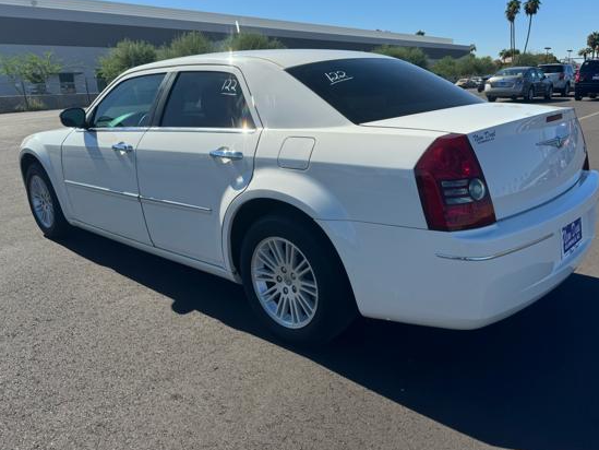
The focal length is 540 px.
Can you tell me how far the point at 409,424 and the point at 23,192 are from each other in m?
7.56

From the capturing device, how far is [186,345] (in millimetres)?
3466

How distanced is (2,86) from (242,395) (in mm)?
49128

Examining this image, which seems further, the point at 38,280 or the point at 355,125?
the point at 38,280

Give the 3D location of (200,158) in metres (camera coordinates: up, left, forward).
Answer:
(0.43, 0.65, 3.58)

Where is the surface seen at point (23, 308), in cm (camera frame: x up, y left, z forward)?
(-62, 206, 412)

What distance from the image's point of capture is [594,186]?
11.2ft

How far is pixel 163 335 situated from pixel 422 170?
2.07 meters

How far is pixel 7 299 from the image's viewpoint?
14.1ft

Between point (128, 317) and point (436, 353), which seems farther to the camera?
point (128, 317)

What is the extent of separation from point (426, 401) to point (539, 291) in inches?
32.4

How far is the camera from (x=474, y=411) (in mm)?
2689

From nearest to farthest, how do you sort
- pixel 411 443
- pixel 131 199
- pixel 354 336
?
1. pixel 411 443
2. pixel 354 336
3. pixel 131 199

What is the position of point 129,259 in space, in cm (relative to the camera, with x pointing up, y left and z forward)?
(-32, 160, 515)

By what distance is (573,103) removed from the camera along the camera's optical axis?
2522 centimetres

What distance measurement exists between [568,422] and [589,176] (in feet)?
5.69

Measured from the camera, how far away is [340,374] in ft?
10.1

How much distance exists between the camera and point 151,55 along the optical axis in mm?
45778

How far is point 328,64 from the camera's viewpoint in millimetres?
3555

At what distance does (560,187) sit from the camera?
3.07 metres

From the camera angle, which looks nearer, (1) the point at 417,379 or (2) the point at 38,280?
(1) the point at 417,379

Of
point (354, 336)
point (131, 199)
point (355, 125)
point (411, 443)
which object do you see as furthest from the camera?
point (131, 199)

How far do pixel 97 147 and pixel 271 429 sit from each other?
293 cm
